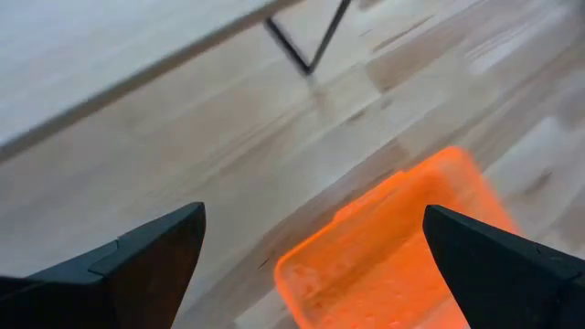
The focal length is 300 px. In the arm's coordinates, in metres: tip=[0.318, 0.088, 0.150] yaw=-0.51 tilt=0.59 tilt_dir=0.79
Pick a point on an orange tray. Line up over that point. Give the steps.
Orange tray: pixel (358, 278)
Going straight down, the gripper lands at: (274, 228)
Gap right in the image ≈ 0.079 m
Gap up in the image ≈ -0.045 m
Image right, in the arm's axes = (cos(yaw), sin(yaw)) = (cos(-0.51), sin(-0.51)) = (0.873, -0.488)
Image up, in the arm's axes = (-sin(yaw), cos(yaw)) = (0.488, 0.873)
Move = gap right · image right + gap up · image up = 0.079 · (0.873, -0.488) + (-0.045) · (0.488, 0.873) = (0.047, -0.078) m
Target = tip + move = (0.318, 0.088) + (0.047, -0.078) = (0.365, 0.010) m
Distance to move = √(0.047² + (-0.078)²) = 0.091 m
Lined up to begin with (within 0.02 m)? 0.091 ≥ 0.02, so no
